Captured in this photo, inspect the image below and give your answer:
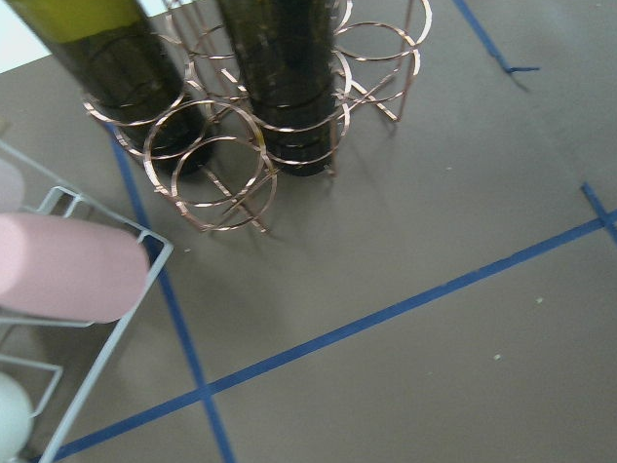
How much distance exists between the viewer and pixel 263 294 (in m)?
0.416

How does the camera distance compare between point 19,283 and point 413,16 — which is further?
point 413,16

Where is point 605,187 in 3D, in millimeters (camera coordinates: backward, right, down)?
(-429, 282, -42)

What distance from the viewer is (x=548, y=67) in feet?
1.533

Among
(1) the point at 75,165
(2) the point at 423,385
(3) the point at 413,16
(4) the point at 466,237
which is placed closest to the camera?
(2) the point at 423,385

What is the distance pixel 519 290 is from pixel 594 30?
0.298m

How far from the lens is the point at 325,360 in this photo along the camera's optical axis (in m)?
0.398

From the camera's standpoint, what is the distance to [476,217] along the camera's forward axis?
0.426m

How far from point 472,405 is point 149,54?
1.240ft

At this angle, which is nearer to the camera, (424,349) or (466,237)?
(424,349)

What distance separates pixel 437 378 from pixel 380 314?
0.072 m

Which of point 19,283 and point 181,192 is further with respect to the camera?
point 181,192

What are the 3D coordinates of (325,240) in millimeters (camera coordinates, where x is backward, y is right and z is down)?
(-427, 16, 8)

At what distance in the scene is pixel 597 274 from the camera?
0.405m

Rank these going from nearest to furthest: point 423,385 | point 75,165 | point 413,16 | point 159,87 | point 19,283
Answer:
point 19,283, point 159,87, point 423,385, point 75,165, point 413,16

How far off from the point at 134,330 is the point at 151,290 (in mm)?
38

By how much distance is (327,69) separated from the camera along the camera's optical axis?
0.323 meters

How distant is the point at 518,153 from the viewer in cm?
44.2

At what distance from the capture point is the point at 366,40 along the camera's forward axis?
19.15 inches

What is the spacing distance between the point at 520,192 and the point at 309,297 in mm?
225

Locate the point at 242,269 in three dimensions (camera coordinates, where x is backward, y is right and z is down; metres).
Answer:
(-0.423, -0.062, 0.036)

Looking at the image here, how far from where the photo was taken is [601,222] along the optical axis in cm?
41.9

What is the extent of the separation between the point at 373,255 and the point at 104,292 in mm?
229
